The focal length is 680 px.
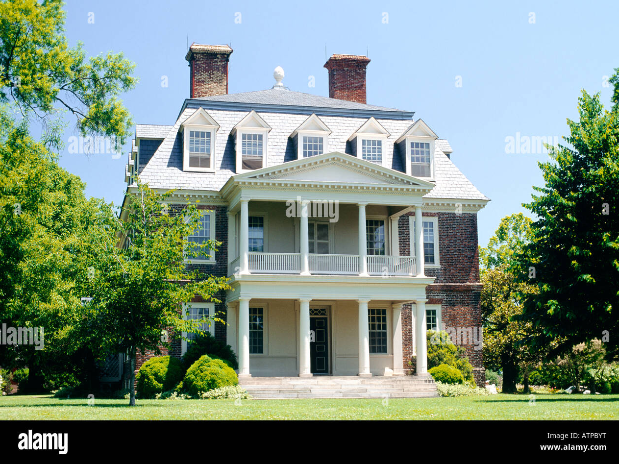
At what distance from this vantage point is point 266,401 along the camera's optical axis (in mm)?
21443

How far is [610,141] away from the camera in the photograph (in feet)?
68.7

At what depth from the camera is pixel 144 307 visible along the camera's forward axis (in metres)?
17.9

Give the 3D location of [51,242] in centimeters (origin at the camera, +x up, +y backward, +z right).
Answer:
(-31, -1961, -743)

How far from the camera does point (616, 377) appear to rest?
107ft

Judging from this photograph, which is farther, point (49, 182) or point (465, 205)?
point (465, 205)

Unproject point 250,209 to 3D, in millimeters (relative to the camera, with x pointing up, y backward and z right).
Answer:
(898, -27697, -2414)

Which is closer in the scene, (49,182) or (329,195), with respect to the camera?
(49,182)

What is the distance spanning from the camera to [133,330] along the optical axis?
59.5 feet

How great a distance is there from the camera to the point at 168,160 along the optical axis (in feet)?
91.4

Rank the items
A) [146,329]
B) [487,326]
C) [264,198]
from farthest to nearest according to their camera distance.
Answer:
[487,326]
[264,198]
[146,329]

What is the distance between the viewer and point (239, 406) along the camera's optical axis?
1744 centimetres

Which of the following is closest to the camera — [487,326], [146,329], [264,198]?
[146,329]

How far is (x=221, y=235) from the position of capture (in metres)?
27.5

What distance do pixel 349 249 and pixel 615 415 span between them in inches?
626

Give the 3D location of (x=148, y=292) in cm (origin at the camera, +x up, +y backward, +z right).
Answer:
(-157, -1777, -421)

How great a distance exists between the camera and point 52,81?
73.8 feet

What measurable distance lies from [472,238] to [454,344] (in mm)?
4687

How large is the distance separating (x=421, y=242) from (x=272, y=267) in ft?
19.5

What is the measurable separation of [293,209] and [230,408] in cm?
1218

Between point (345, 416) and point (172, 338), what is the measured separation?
45.6 ft

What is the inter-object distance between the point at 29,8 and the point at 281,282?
1233 centimetres

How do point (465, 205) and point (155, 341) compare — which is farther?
point (465, 205)
